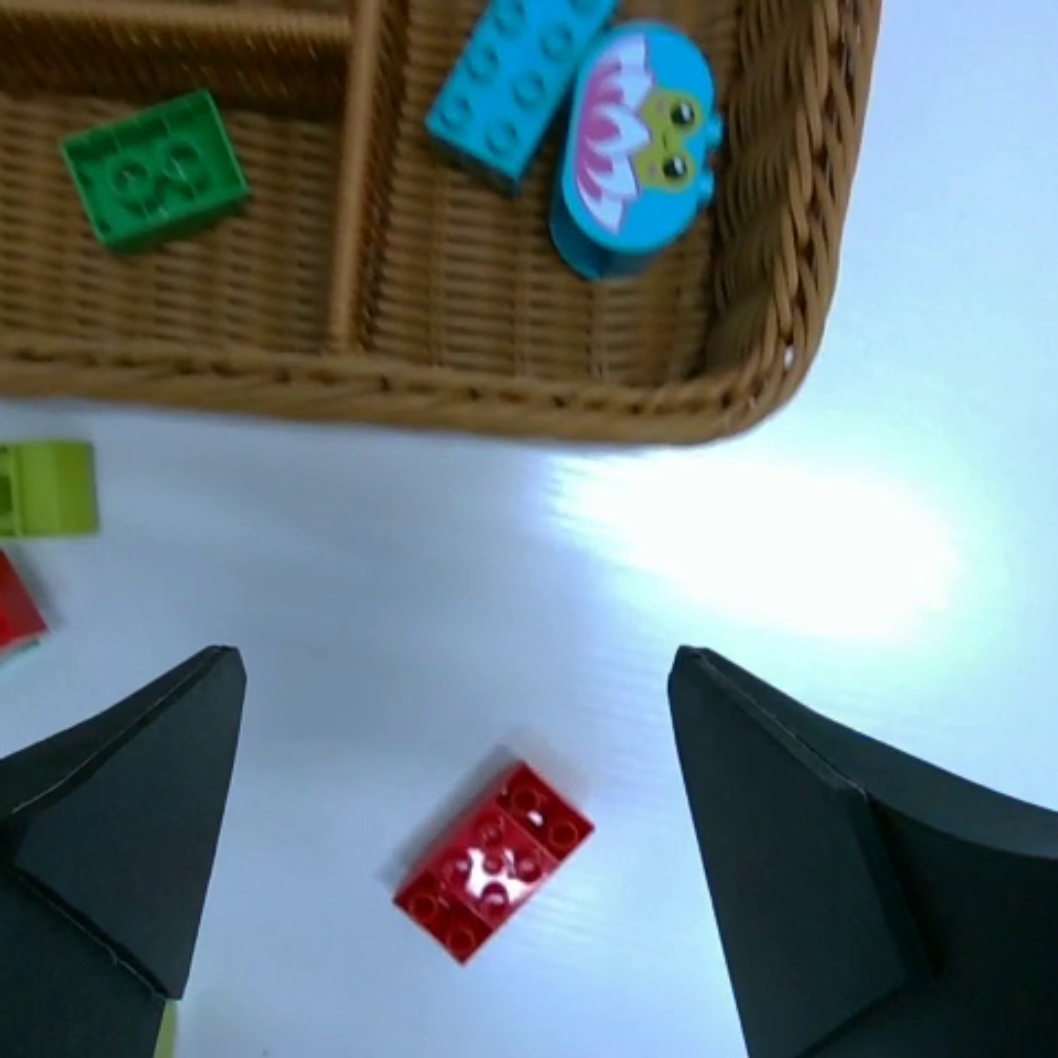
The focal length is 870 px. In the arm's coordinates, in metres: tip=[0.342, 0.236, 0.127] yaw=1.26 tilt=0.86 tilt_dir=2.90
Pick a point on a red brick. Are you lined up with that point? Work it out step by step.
Red brick: pixel (497, 858)
Going straight down, the gripper lands at: (491, 603)
Offset right in the image ≈ 0.002 m
Offset up in the image ≈ -0.080 m
Image right, in the arm's axes = (cos(yaw), sin(yaw)) = (cos(1.26), sin(1.26)) = (0.306, 0.952)
Image up, in the arm's axes = (-sin(yaw), cos(yaw)) = (-0.952, 0.306)
Move = offset right · image right + offset up · image up = 0.002 · (0.306, 0.952) + (-0.080) · (-0.952, 0.306) = (0.077, -0.023) m
Goal = tip + move = (0.342, 0.236) + (0.077, -0.023) = (0.419, 0.213) m
Distance to move = √(0.077² + (-0.023)²) = 0.080 m
Lined up (within 0.02 m)? 0.080 ≥ 0.02, so no
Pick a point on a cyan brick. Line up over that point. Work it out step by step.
Cyan brick: pixel (516, 76)
Going straight down, the gripper lands at: (491, 603)
Offset right in the image ≈ 0.010 m
Offset up in the image ≈ 0.156 m
Image right, in the arm's axes = (cos(yaw), sin(yaw)) = (cos(1.26), sin(1.26)) = (0.306, 0.952)
Image up, in the arm's axes = (-sin(yaw), cos(yaw)) = (-0.952, 0.306)
Move = offset right · image right + offset up · image up = 0.010 · (0.306, 0.952) + 0.156 · (-0.952, 0.306) = (-0.145, 0.057) m
Goal = tip + move = (0.342, 0.236) + (-0.145, 0.057) = (0.197, 0.293) m
Distance to move = √((-0.145)² + 0.057²) = 0.156 m
Lined up to begin with (within 0.02 m)? 0.156 ≥ 0.02, so no
